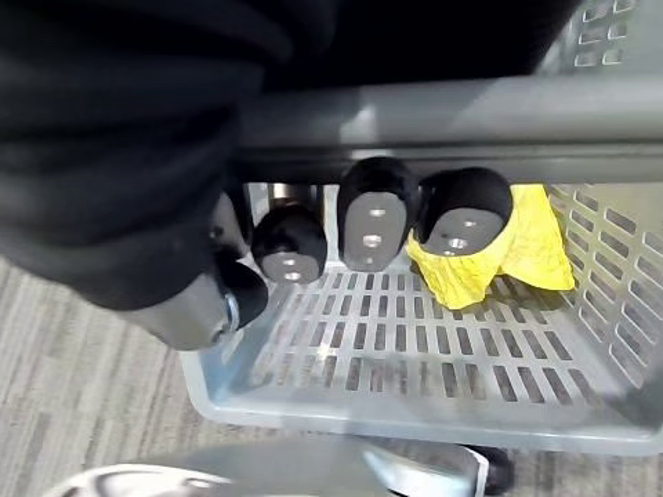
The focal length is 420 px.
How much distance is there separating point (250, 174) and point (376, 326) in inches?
9.72

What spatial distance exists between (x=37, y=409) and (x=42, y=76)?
0.873 metres

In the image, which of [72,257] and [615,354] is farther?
[615,354]

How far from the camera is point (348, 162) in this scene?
0.285ft

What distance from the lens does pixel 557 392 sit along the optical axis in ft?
0.856

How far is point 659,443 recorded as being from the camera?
22.3 cm

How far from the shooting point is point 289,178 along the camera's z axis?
0.092 m

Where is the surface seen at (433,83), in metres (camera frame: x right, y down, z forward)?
(0.018, -0.029, 0.079)

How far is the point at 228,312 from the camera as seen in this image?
98 millimetres

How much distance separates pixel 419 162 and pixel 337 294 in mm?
287

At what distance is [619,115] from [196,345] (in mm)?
96

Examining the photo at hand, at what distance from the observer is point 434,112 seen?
0.078 m

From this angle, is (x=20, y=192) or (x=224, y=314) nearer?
(x=20, y=192)

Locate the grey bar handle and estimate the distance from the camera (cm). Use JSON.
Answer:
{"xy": [528, 112], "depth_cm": 7.7}

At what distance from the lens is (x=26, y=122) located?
43mm

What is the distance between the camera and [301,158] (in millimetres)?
86

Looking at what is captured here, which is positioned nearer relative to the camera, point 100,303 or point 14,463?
point 100,303

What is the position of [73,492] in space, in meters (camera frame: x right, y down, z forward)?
(-0.107, 0.102, 0.158)
